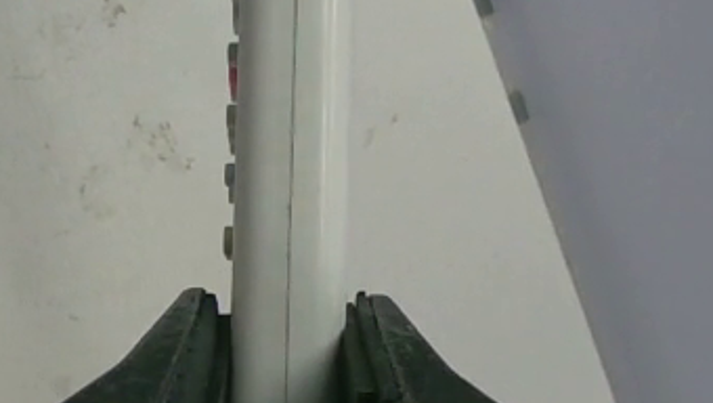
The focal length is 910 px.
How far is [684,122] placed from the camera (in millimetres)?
682

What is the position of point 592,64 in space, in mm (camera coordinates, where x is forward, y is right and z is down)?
(711, 180, -106)

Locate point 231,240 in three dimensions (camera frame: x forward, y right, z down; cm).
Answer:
(12.9, -1.8, 0.5)

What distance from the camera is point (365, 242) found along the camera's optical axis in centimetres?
53.6

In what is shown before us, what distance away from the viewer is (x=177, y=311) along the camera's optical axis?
0.417 ft

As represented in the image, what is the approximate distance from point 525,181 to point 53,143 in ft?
1.351

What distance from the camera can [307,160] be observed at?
126 millimetres

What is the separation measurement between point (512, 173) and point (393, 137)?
14.8 centimetres

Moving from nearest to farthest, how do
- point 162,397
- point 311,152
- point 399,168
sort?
1. point 162,397
2. point 311,152
3. point 399,168

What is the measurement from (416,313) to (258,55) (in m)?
0.443

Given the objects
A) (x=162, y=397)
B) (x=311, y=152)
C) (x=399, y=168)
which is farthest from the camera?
(x=399, y=168)

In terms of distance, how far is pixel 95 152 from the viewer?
39.8 cm

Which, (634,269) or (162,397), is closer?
(162,397)

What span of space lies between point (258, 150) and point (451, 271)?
481 millimetres

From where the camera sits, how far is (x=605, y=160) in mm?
726

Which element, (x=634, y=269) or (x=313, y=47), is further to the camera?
(x=634, y=269)

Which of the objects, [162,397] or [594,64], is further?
[594,64]

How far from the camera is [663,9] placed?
668 millimetres

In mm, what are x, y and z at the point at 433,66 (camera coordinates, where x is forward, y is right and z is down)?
(640, 52, -94)

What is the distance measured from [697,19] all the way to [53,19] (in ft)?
1.508

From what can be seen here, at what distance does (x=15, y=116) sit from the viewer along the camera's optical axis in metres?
0.370

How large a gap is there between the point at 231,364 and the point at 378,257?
41.7 cm

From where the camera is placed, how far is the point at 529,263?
68.2 cm
